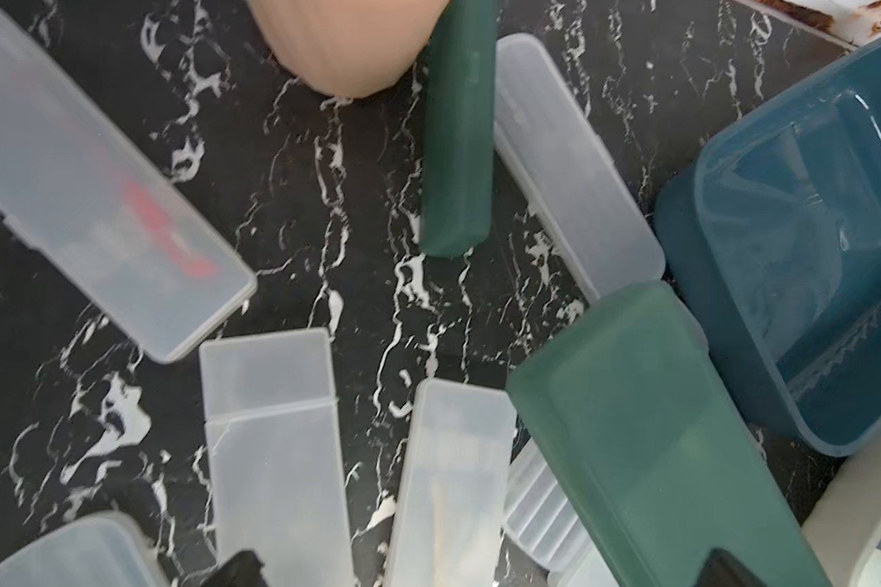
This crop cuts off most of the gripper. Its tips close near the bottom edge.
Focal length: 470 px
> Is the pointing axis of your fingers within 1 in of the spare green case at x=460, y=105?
nope
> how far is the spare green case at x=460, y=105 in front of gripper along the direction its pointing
0.244 m more.
